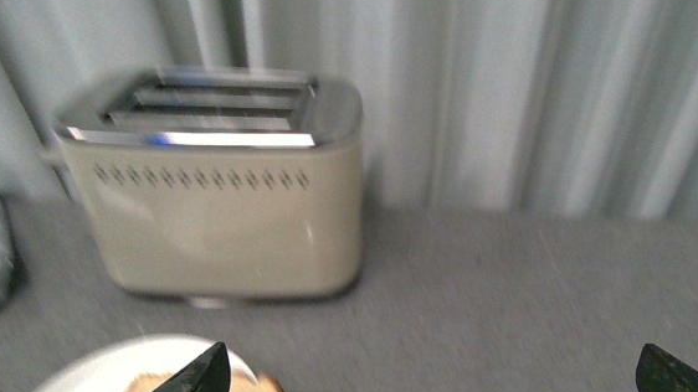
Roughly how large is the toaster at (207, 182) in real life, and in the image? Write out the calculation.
Physical span ≈ 23.5 cm
Edge pixels: (73, 182), (362, 182)
Apparent span = 362 − 73 = 289 px
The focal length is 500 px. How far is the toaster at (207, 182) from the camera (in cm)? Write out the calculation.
Distance from the camera = focal length × physical span / apparent span = 500 × 23.5 / 289 = 40.7 cm
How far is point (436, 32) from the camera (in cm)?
55.2
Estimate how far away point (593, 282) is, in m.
0.535
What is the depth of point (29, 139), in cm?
58.3
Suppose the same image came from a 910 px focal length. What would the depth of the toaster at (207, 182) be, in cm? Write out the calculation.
Distance from the camera = focal length × physical span / apparent span = 910 × 23.5 / 289 = 74.0 cm
